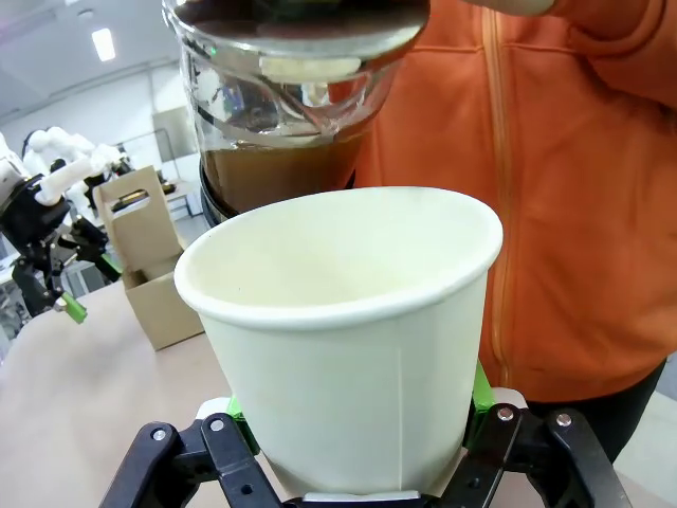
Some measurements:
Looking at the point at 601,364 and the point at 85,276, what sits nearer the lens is the point at 601,364.
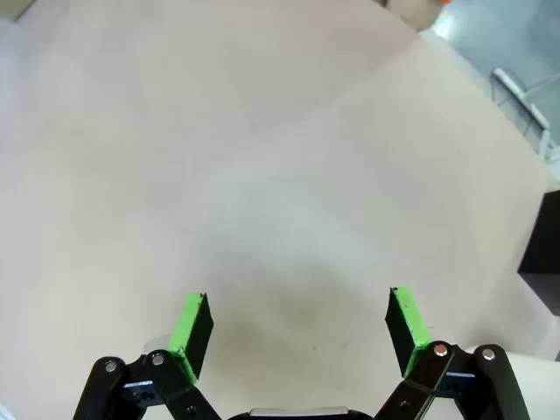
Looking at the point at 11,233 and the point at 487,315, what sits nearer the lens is the point at 11,233.
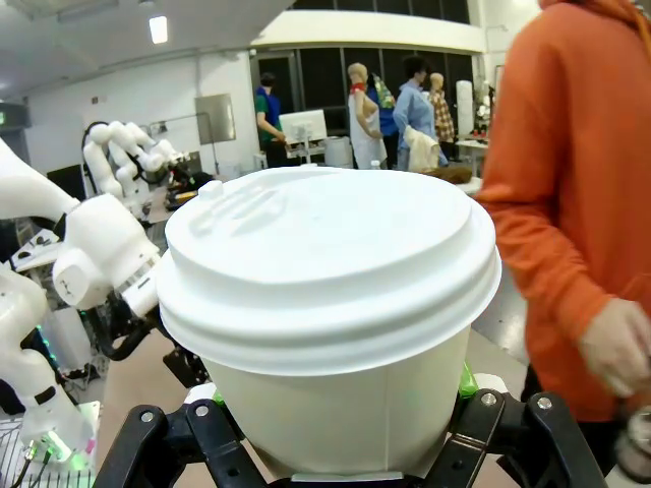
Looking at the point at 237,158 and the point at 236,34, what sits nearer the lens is the point at 236,34.
